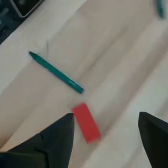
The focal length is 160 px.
Give me the fingertip distance to the red eraser at 86,123. [meters]

Roughly 0.10 meters.

